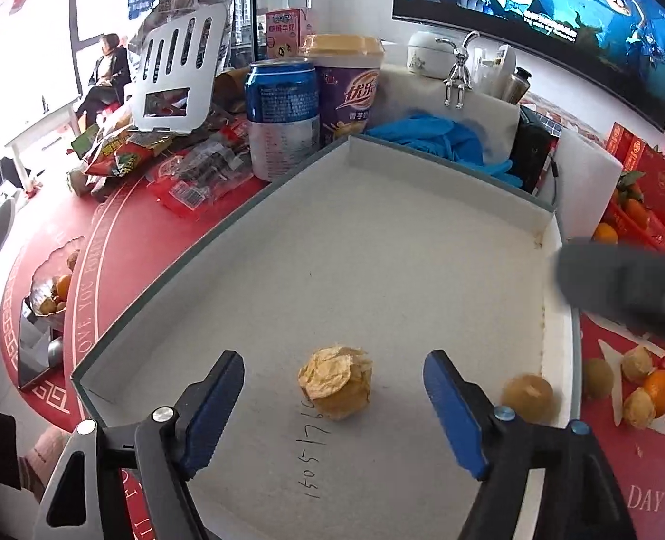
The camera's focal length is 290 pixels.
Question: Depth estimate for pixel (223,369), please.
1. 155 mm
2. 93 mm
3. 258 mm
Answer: 2.

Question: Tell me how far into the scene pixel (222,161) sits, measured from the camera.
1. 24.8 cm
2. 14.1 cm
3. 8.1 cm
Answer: 1.

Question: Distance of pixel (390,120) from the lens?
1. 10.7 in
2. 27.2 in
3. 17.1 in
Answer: 1.

